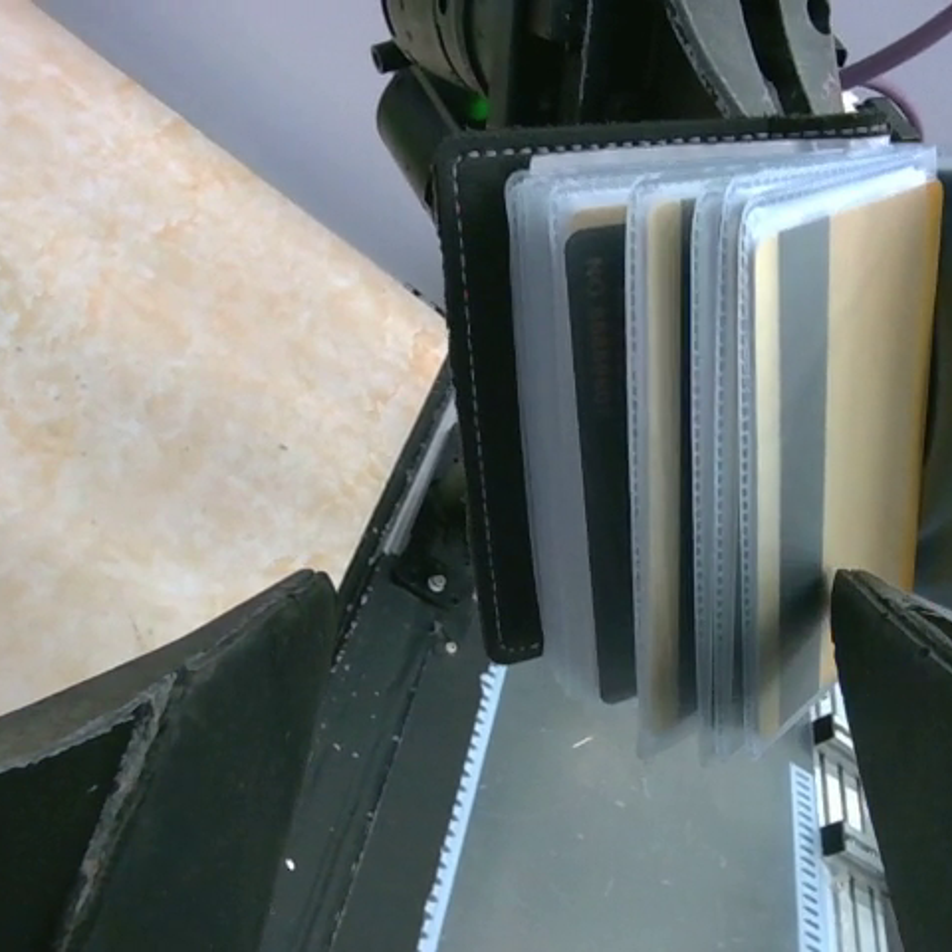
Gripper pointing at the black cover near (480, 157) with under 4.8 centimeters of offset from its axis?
nope
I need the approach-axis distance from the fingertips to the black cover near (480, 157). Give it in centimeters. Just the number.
3.5
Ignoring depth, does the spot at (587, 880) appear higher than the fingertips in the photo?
nope
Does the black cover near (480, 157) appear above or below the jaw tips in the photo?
above
